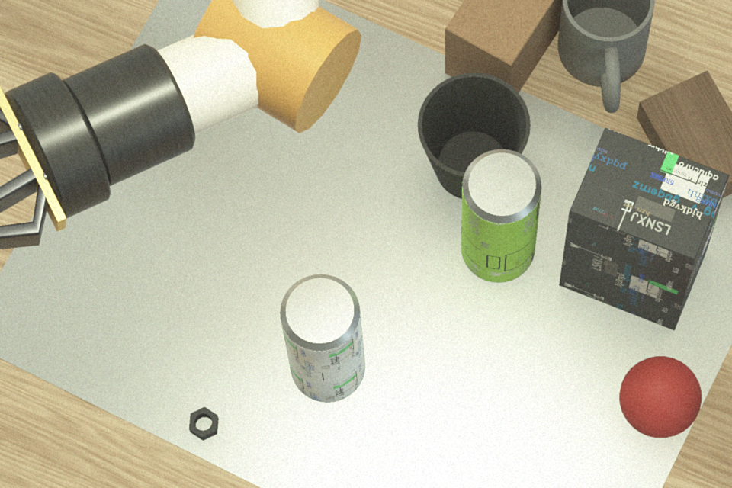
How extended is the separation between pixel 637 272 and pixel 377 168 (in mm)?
228

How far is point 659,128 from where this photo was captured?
184.0 cm

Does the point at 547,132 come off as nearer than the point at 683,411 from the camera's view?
No

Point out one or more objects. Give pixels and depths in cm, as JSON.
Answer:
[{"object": "block", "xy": [691, 123], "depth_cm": 184.1}, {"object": "nut", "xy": [197, 416], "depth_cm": 180.4}]

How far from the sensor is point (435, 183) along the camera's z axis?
1.864 m

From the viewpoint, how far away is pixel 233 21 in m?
1.537

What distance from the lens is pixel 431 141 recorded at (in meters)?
1.833

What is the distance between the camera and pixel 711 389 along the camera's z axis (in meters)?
1.809

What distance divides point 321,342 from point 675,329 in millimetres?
284

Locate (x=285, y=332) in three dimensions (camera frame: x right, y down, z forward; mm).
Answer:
(-53, 58, 1695)

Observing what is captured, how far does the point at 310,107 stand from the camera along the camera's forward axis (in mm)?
1556

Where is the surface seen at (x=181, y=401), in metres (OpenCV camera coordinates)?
(-0.130, 0.111, 1.816)

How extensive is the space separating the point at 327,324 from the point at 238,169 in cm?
22.1

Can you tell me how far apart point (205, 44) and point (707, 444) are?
19.50 inches

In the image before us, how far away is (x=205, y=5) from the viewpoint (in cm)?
191.5

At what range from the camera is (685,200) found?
1.690 m

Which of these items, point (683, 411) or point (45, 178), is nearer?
point (45, 178)
